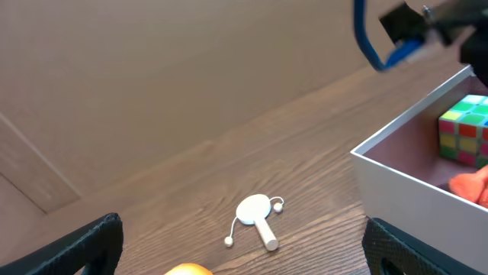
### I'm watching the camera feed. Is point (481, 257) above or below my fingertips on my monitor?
below

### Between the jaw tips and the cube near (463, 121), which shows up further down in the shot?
the jaw tips

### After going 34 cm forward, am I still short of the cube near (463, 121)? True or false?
false

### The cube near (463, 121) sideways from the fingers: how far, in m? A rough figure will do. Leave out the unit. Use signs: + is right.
0.23

